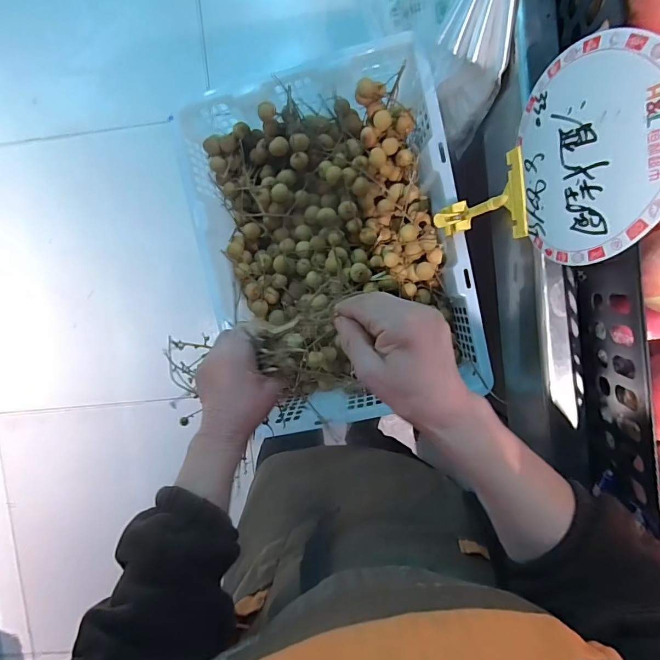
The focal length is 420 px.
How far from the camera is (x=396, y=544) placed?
15.88 inches

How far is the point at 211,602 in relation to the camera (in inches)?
13.39

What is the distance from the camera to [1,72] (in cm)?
132.8

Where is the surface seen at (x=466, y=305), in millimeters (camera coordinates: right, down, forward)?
(182, -33, 567)

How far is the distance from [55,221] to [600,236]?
4.849 ft

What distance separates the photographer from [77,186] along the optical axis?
4.237 feet

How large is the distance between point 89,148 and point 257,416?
1.254 meters

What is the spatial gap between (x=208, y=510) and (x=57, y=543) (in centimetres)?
142.6

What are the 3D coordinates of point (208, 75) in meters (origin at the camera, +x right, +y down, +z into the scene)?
(-0.371, -0.773, 1.291)

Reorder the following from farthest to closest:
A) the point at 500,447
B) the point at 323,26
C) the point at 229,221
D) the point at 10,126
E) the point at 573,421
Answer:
the point at 10,126 → the point at 323,26 → the point at 229,221 → the point at 573,421 → the point at 500,447

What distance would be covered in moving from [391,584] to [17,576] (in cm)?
172.0

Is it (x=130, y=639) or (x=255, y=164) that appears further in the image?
(x=255, y=164)

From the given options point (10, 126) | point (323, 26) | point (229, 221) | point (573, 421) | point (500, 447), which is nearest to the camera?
point (500, 447)

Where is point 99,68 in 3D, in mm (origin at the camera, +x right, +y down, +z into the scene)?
(-737, -836, 1356)

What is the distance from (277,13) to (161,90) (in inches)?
17.16

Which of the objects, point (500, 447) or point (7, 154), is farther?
point (7, 154)

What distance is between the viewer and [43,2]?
1.326 metres

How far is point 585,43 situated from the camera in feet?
1.056

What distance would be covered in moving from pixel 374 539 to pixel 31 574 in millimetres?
1577

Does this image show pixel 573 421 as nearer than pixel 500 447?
No

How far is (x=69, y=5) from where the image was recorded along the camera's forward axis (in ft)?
4.362

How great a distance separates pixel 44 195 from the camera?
133.1 centimetres

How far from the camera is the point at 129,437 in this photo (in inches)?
53.57
